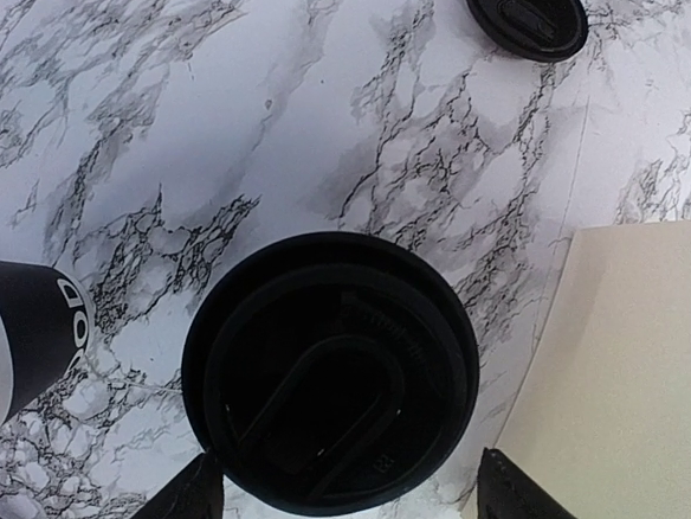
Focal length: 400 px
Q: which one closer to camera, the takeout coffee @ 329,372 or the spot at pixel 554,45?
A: The takeout coffee @ 329,372 is closest.
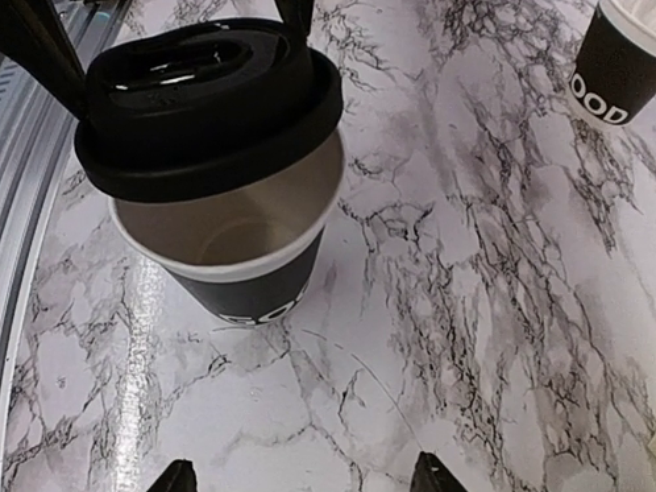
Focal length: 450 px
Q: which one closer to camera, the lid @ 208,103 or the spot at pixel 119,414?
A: The lid @ 208,103 is closest.
